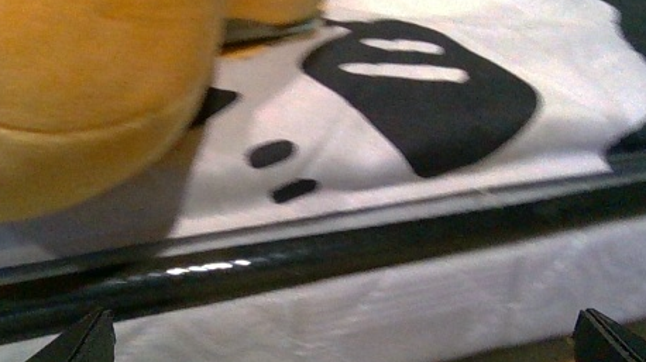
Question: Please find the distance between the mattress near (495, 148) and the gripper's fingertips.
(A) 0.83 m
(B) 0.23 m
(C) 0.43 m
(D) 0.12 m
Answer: D

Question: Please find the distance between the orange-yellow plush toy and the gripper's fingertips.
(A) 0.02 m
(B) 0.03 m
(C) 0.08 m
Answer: C

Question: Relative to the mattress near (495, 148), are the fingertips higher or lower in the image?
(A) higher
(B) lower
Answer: B

